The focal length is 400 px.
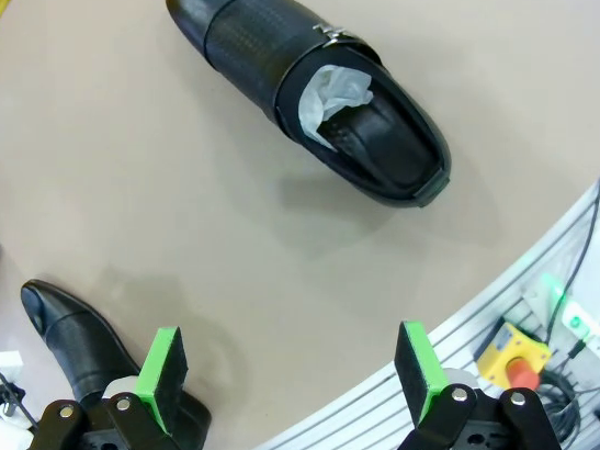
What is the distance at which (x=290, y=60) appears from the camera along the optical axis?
9.13 inches

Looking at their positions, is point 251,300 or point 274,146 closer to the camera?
point 274,146

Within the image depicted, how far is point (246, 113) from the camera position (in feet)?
1.095

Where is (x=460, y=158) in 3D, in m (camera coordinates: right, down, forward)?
(0.137, -0.056, 0.319)

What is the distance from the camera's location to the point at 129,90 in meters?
0.341

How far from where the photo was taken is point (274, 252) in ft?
1.180

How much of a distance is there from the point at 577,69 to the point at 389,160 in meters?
0.224

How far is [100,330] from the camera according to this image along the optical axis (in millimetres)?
381

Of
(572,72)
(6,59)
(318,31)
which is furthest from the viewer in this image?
(6,59)

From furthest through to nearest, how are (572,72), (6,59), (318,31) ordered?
(6,59) > (572,72) > (318,31)

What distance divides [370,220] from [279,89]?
15.1 cm

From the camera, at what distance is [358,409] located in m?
0.545

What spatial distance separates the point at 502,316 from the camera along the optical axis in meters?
0.480

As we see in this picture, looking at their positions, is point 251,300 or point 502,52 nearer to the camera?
point 502,52

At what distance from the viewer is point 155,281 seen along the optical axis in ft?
1.259

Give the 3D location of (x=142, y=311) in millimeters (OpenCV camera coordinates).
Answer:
(-167, 92, 395)

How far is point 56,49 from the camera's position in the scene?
0.339 m

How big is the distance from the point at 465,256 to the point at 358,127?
0.553ft

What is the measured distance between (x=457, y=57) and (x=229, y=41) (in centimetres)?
18.8

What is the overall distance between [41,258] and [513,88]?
0.525 m

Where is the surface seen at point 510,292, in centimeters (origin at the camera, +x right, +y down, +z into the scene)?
(27.7, 8.9, 47.0)

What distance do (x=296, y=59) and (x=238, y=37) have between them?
2.27 inches
